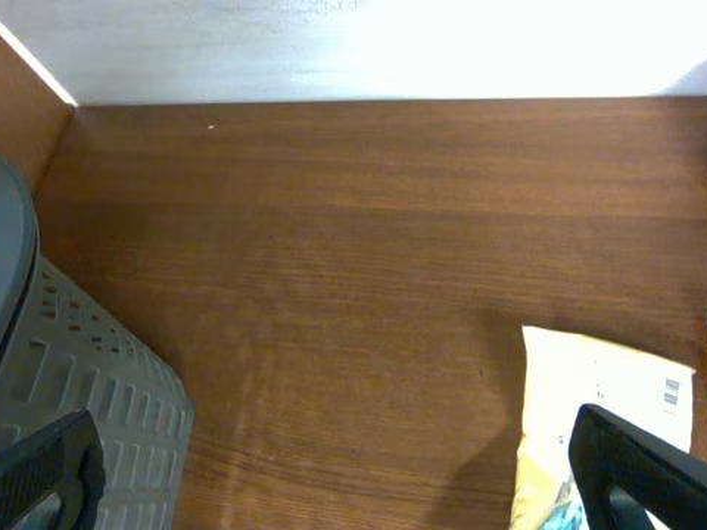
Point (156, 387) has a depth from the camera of 34.4 centimetres.
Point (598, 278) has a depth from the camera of 43.8 centimetres.
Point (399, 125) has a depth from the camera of 54.6 centimetres.
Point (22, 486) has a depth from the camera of 7.2 centimetres.
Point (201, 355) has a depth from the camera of 45.6 centimetres.
